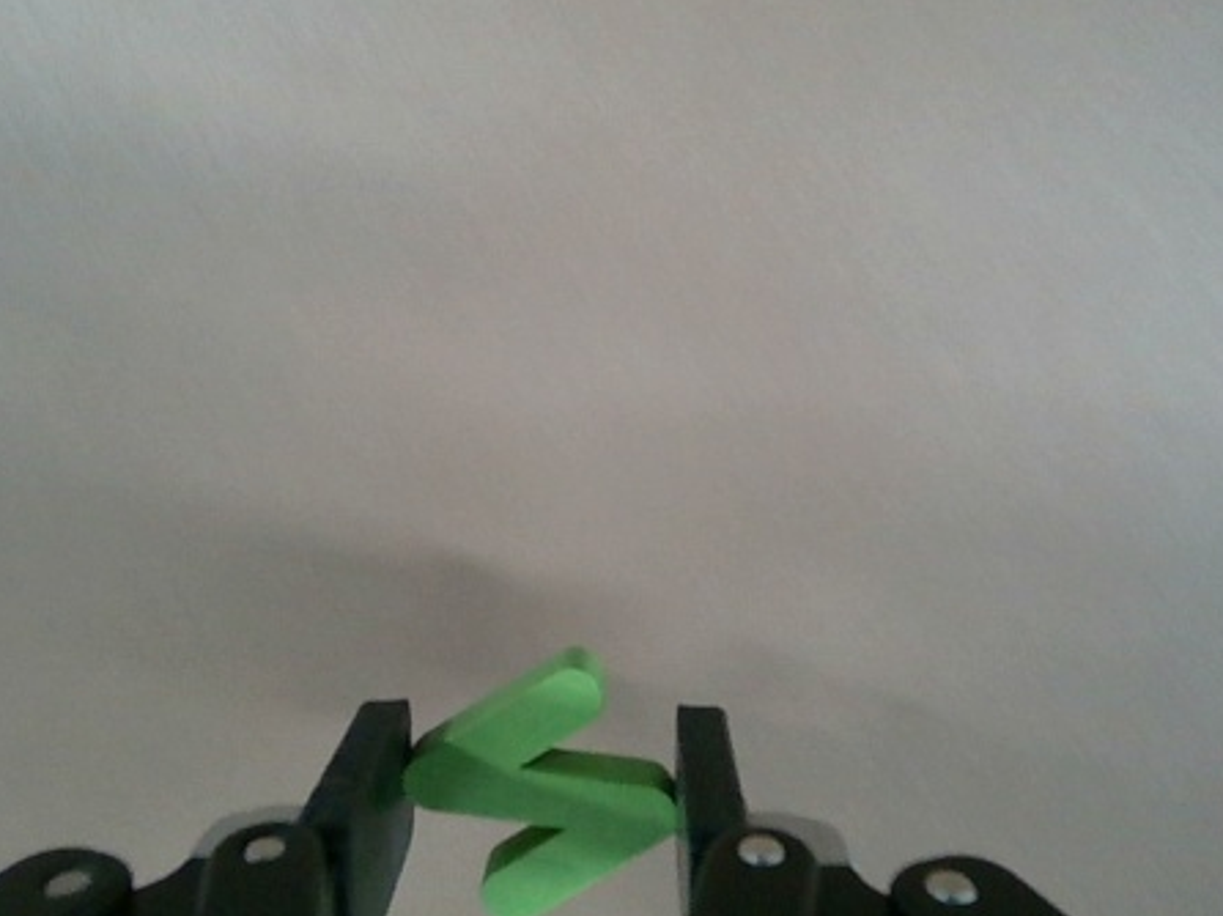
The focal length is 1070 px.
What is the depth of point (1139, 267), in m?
0.192
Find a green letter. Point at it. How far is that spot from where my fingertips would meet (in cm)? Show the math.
Where the fingertips would meet: pixel (539, 803), depth ~ 16.4 cm
Green letter: pixel (538, 785), depth ~ 14.9 cm
Ahead = object depth - fingertip depth = 14.9 - 16.4 = -1.5 cm
Right of the fingertips ~ 0.1 cm
Down from the fingertips ~ -0.8 cm
Straight-line distance = sqrt(ahead**2 + right**2 + down**2) = sqrt((-1.5)**2 + 0.1**2 + (-0.8)**2) = 1.7 cm
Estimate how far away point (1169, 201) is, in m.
0.191
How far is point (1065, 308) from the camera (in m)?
0.194
